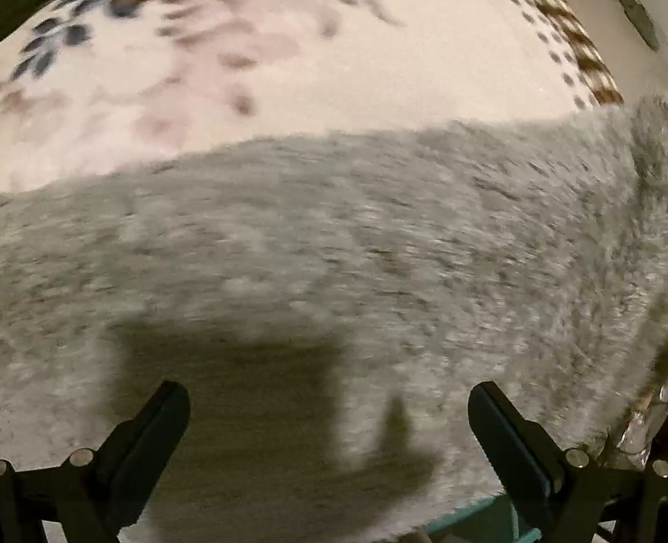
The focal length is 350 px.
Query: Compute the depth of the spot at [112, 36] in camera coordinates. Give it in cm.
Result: 14.3 cm
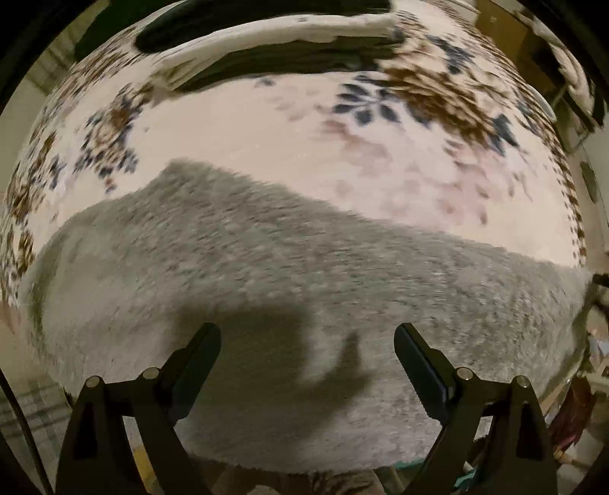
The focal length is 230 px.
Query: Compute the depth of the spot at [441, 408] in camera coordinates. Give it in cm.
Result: 5.9 cm
